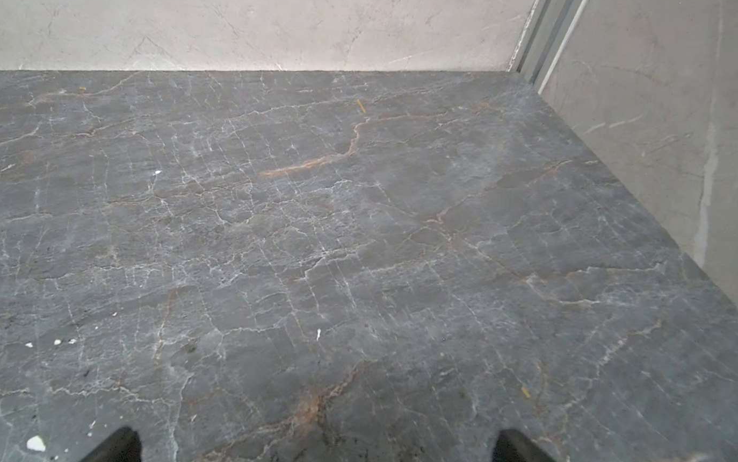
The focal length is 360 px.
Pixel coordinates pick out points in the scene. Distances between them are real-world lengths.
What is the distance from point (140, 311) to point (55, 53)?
34.1 centimetres

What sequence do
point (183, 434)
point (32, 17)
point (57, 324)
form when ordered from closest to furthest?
point (183, 434) → point (57, 324) → point (32, 17)

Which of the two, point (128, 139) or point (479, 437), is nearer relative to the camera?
point (479, 437)

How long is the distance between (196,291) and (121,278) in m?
0.046

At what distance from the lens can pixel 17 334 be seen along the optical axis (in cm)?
16.6

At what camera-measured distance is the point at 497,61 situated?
0.473m

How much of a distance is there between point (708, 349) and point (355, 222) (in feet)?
0.696

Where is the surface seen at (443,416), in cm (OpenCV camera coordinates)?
(3.4, 8.4, 17.9)

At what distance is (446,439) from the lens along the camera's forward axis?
17.3 cm

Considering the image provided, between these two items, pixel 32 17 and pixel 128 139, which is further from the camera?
pixel 32 17

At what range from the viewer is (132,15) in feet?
1.130

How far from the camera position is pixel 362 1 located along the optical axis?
392 mm

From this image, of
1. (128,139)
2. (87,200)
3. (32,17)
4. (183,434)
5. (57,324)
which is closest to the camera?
(183,434)

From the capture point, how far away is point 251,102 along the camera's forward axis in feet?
1.114

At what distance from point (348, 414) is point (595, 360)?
0.140 metres

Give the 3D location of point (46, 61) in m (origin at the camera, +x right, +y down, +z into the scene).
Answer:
(-0.347, -0.172, 0.347)

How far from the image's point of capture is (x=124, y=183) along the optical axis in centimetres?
24.6

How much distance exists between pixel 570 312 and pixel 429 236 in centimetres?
9.1

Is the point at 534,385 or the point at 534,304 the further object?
the point at 534,304

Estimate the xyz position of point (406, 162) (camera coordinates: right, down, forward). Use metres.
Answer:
(0.028, -0.053, 0.309)

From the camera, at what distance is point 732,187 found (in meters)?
0.313

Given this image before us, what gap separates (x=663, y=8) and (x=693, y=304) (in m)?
0.250

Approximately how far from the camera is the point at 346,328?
0.659 feet
